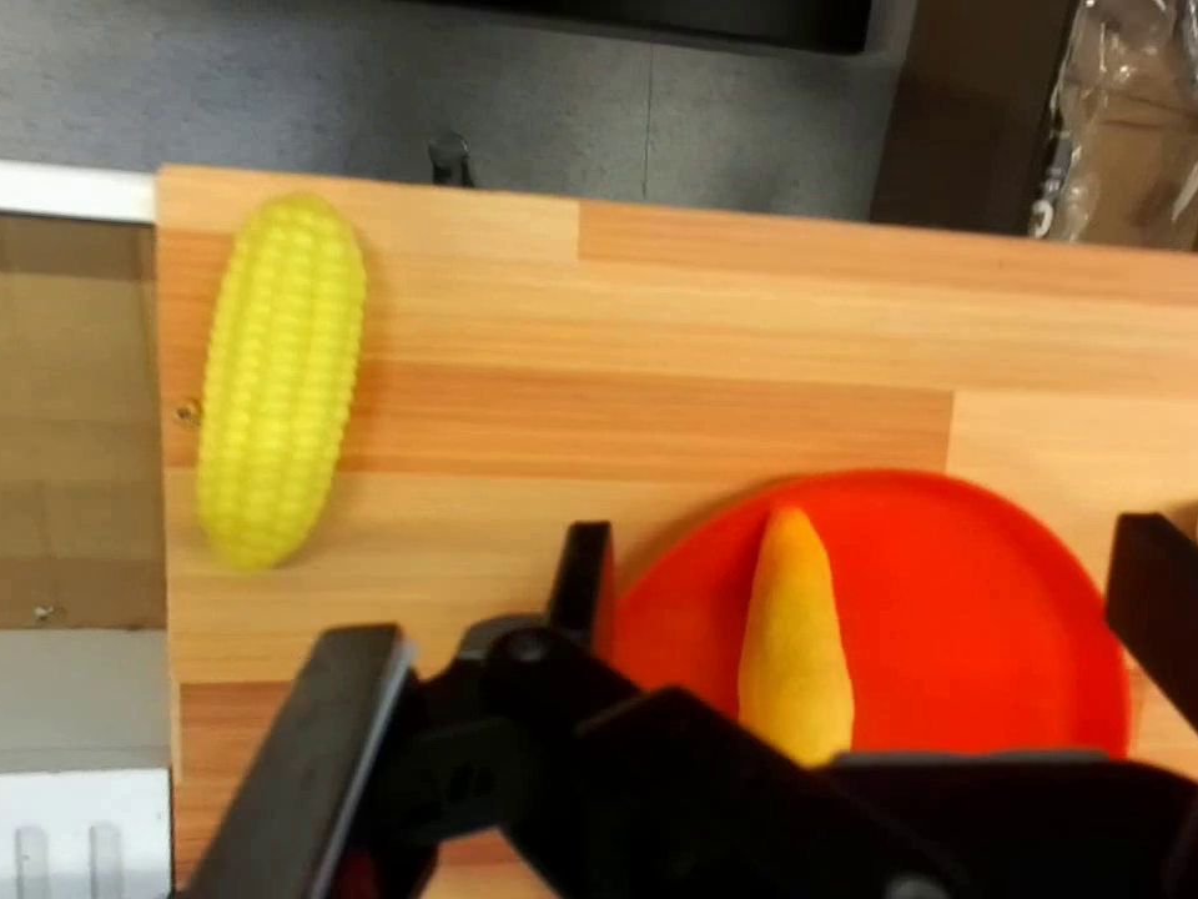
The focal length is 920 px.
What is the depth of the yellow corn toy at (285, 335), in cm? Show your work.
Actual size ≈ 9.4 cm
Opposite edges: (250, 570), (307, 194)
Size in the image = √((307 − 250)² + (570 − 194)²) = 380 px
Depth = focal length × actual size / size in the image = 920 × 9.4 / 380 = 22.8 cm
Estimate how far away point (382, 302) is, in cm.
24.3
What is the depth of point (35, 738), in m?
0.268
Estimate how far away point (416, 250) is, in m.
0.242
